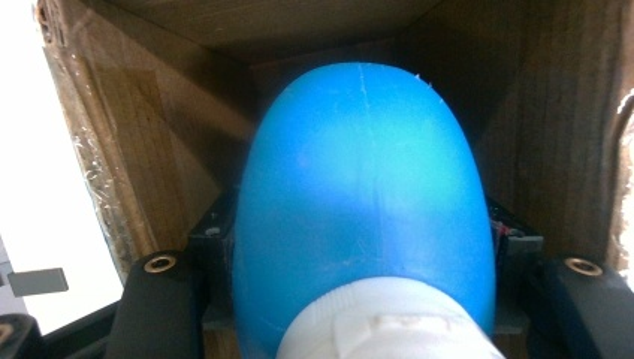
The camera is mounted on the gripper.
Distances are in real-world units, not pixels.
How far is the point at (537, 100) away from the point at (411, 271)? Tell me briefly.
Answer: Somewhere around 5.8 cm.
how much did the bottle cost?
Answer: can't tell from the photo
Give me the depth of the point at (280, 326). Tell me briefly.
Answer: Estimated at 6.3 cm.
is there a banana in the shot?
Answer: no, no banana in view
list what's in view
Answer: blue bottle with white cap, cardboard box, black gripper fingers
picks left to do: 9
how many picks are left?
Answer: There are 9 picks left.
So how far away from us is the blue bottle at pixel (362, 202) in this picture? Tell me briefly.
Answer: About 6.4 cm.
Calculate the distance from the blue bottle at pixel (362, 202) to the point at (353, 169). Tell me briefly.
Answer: ~0.7 cm
